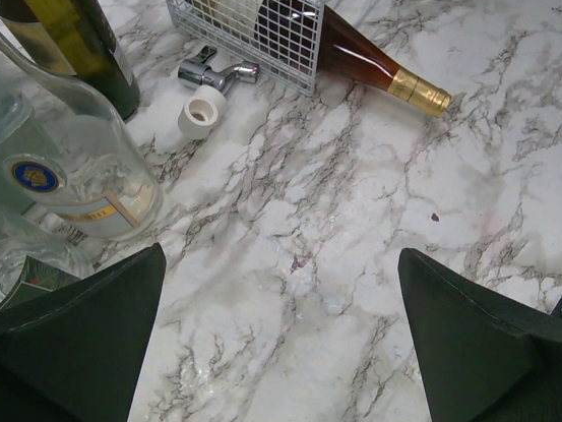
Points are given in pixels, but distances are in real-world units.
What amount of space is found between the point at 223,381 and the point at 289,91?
1.036 ft

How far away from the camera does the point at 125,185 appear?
1.073 feet

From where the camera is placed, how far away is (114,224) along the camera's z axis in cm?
35.2

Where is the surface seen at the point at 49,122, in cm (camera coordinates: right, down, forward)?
(-14.5, -5.6, 25.4)

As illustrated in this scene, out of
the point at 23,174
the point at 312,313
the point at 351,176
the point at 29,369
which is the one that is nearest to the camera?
the point at 29,369

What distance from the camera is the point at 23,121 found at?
0.246m

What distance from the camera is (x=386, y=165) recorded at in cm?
42.7

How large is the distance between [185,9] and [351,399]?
451mm

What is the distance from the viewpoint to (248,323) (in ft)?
1.201

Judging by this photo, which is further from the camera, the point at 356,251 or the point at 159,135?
the point at 159,135

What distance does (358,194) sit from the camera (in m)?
0.414

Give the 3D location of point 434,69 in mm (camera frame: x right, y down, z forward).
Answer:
(188, -173, 476)

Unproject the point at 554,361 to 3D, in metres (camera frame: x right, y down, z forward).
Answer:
(0.041, 0.023, 0.058)

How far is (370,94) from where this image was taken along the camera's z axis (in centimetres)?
46.2

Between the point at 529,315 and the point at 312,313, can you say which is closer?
the point at 529,315

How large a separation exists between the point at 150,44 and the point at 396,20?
0.313 meters

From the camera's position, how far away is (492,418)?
0.078m

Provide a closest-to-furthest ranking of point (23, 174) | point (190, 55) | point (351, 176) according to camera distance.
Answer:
point (23, 174) < point (351, 176) < point (190, 55)

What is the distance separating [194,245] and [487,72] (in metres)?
0.404

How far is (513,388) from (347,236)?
329mm

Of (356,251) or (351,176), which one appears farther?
(351,176)

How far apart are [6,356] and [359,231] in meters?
0.350

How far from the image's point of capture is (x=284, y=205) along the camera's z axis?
1.344ft
